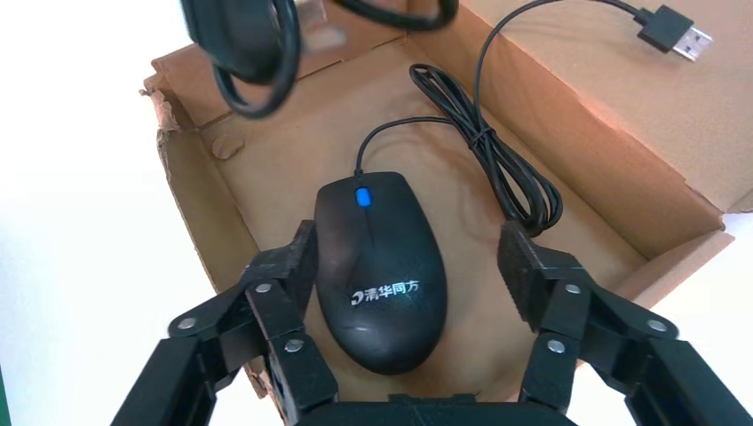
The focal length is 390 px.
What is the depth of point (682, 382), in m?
0.077
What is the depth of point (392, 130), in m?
0.254
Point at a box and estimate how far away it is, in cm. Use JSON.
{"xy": [626, 120], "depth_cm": 18.6}
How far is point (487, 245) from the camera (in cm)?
21.7
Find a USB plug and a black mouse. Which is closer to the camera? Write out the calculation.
USB plug: at (670, 33), depth ~ 19.9 cm
Black mouse: at (380, 279), depth ~ 17.5 cm
Comparison: 17.5 < 19.9
Answer: black mouse
